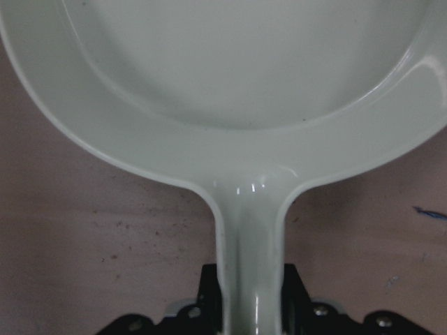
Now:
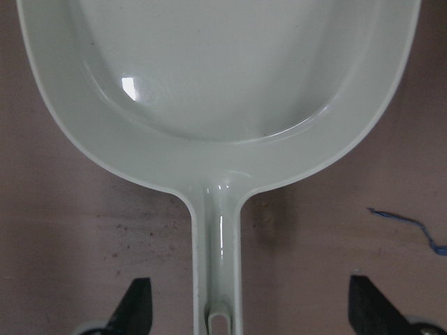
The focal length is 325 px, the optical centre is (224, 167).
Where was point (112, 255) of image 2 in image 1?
[111, 257]
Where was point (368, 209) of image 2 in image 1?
[414, 208]
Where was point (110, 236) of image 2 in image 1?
[108, 235]
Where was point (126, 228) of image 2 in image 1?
[128, 226]
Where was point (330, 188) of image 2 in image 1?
[372, 182]
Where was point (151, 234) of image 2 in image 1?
[157, 234]
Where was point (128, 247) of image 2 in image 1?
[129, 248]
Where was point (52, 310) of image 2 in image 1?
[43, 316]
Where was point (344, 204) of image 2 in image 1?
[387, 202]
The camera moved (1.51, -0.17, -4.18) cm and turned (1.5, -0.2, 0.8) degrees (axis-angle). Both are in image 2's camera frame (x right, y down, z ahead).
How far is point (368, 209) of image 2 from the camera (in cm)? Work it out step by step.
In image 1: (414, 208)
Lens distortion: small
Corrected for the turn = (414, 208) rotated by (-1.5, 0.2, -0.8) degrees = (417, 214)
Disparity in x = 417 − 368 = 49 px
Pixels from centre = 417 − 224 = 193 px
Depth = (focal length × move right − pixels from centre × move ahead) / disparity = (325 × 1.51 − 193 × (-4.18)) / 49 = (490.75 − (-806.74)) / 49 = 1297.49 / 49 = 26.5 cm
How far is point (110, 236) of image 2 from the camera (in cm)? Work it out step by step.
In image 1: (108, 235)
Lens distortion: small
Corrected for the turn = (108, 235) rotated by (-1.5, 0.2, -0.8) degrees = (110, 245)
Disparity in y = 245 − 236 = 9 px, too small to triangulate
Depth ≈ 28.6 cm
